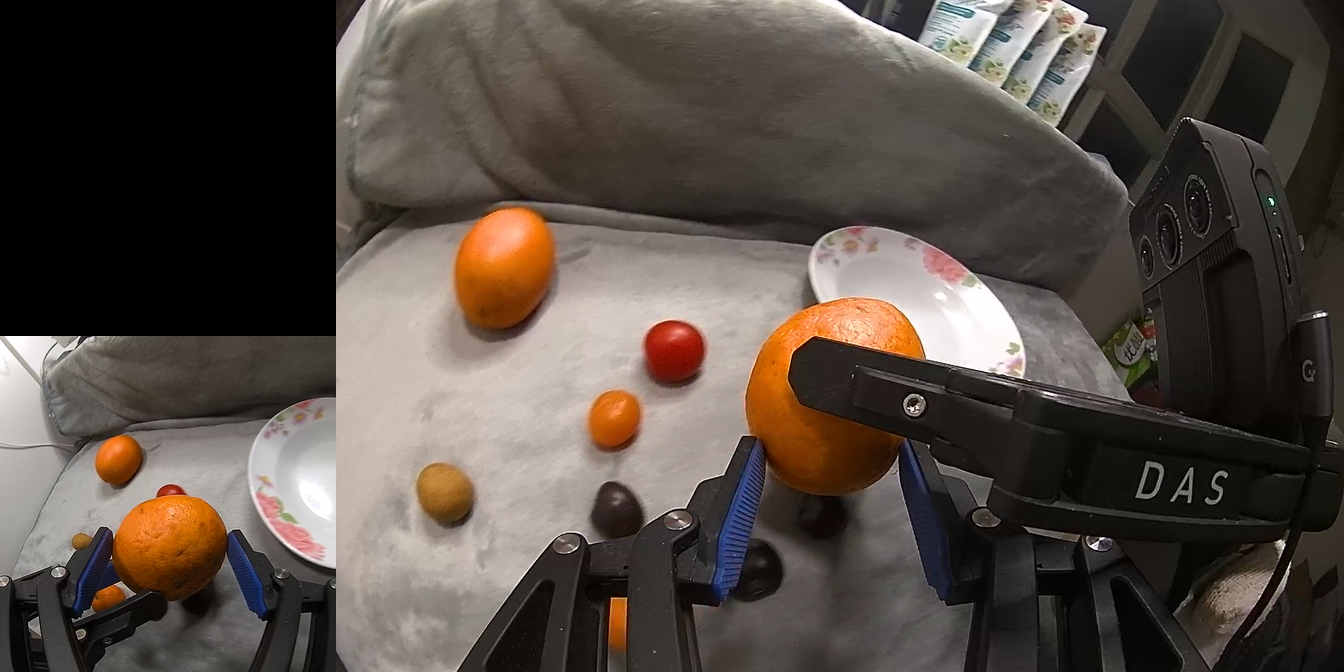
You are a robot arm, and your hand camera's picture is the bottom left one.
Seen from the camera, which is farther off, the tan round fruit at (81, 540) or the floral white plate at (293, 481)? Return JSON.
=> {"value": "tan round fruit"}
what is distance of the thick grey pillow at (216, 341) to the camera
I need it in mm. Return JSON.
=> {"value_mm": 155}
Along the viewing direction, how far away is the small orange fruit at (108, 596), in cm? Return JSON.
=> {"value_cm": 17.6}
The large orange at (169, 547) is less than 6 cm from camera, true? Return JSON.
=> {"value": false}
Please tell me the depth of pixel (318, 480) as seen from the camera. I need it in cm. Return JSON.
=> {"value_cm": 15.1}
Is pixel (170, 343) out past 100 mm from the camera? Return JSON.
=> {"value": true}
